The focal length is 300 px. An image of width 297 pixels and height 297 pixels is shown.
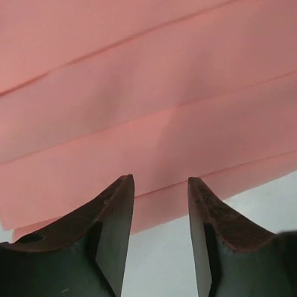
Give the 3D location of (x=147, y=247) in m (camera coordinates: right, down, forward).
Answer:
(0.000, 0.078, 0.232)

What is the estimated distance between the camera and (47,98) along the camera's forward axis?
20.5cm

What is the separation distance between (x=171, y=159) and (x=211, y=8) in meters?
0.096

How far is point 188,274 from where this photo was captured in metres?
0.232

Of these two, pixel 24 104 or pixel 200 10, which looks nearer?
pixel 200 10

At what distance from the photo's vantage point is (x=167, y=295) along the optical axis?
243 millimetres

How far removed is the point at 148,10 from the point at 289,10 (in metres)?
0.079

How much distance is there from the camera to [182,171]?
20.0cm

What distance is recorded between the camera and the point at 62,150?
22.1cm

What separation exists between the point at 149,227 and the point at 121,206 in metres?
0.111

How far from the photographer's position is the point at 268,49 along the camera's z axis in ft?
0.540

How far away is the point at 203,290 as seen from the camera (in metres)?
0.086

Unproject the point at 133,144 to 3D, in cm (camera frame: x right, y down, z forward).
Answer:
(-1.0, -0.3, 20.4)

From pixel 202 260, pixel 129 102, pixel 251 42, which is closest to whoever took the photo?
pixel 202 260

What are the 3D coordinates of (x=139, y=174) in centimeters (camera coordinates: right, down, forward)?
(-0.6, 1.8, 20.7)

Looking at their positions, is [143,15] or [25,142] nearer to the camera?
[143,15]

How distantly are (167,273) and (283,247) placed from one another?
222mm

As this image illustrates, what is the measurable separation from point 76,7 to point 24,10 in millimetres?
36

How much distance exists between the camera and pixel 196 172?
0.653 ft

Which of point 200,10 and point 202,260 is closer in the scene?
point 202,260

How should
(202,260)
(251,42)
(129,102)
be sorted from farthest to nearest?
1. (129,102)
2. (251,42)
3. (202,260)

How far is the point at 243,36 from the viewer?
0.166m

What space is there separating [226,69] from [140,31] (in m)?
0.057
